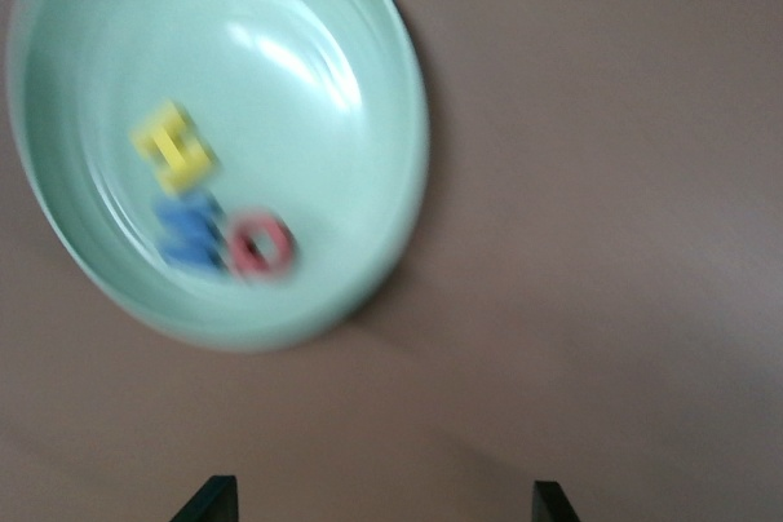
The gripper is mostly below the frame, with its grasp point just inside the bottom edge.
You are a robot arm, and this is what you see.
The distance from the gripper fingertips to the mint green plate near (388, 194) is what? Measure in cm.
=> Something like 13.9 cm.
quick check: the yellow letter near (176, 142) left or right of the tool tip
=> That's left.
Along the approach direction, how far is the yellow letter near (176, 142) past the fingertips? Measure in cm.
=> 9.5 cm forward.
Looking through the gripper camera, what's the vertical distance between the gripper's aim line and the yellow letter near (176, 142)? Measure in cm.
=> 14.0 cm up.
